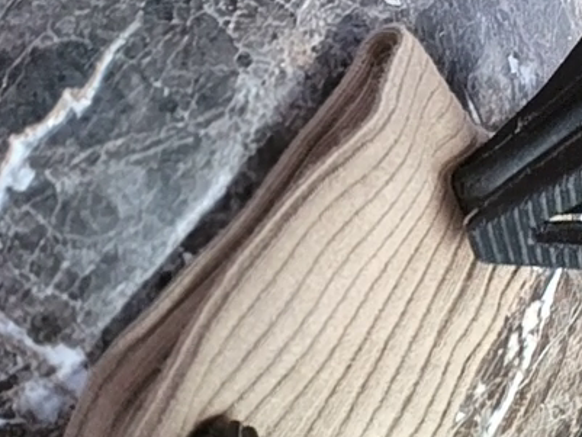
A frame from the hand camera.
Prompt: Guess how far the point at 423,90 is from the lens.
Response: Looks like 0.115 meters.

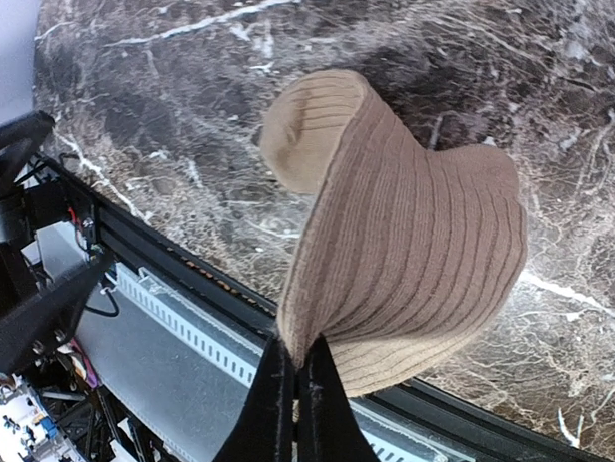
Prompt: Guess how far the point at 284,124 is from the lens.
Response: Looks like 0.212 meters.

